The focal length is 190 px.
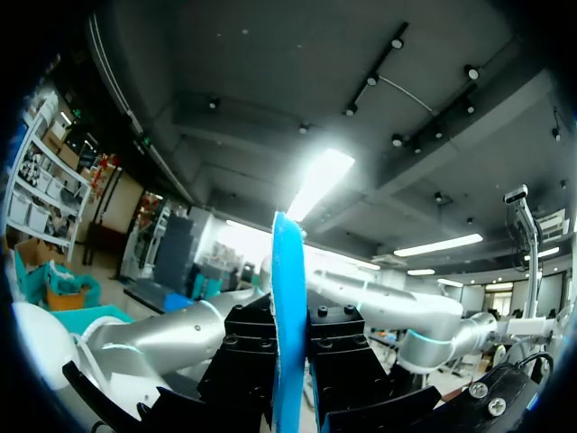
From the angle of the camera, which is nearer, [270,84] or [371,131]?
[270,84]

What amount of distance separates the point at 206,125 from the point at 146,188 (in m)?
2.800

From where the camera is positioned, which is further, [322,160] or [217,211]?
[217,211]

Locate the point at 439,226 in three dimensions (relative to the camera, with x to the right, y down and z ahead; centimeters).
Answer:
(253.5, 8.8, 261.0)

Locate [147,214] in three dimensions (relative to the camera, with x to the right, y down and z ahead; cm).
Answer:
(-351.7, -18.2, 360.2)

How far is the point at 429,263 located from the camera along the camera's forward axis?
14.787ft

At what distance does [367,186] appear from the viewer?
8.510ft

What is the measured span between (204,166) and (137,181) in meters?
1.804

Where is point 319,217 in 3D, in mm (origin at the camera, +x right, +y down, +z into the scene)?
(580, -88, 4237)

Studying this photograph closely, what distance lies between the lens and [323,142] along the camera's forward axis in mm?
2405

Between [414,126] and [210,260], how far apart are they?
15.564ft

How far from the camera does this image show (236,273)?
4136 millimetres

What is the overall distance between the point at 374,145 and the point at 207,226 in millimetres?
4215

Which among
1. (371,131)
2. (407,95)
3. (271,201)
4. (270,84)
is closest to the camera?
(407,95)

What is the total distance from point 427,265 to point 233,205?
5.922m

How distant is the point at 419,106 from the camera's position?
135.9 cm

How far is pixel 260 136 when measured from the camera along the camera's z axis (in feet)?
8.091

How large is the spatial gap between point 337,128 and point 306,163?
0.765 metres

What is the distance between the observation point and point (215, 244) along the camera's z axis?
4.447m

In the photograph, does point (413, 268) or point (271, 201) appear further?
point (413, 268)

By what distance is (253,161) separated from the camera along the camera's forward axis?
3.060 meters

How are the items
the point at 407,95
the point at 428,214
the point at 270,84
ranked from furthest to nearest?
1. the point at 428,214
2. the point at 270,84
3. the point at 407,95

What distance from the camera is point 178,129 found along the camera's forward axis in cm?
264.2
